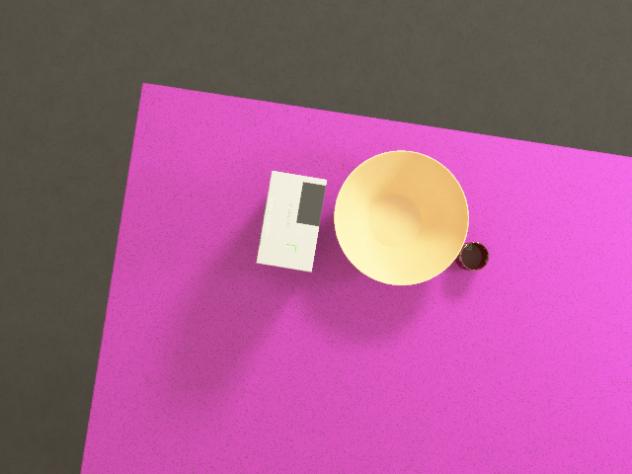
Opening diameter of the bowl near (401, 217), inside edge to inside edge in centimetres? 19.6
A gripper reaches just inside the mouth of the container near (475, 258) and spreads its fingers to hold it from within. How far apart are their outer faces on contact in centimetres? 4.1
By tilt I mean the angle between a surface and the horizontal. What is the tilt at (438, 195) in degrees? 51
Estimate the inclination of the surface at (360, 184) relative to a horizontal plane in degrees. 53
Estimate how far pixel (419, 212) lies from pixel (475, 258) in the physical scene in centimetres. 11.4
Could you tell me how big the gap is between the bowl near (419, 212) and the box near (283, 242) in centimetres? 2.0
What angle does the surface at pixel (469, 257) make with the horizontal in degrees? 0
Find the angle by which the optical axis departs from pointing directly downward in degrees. 2
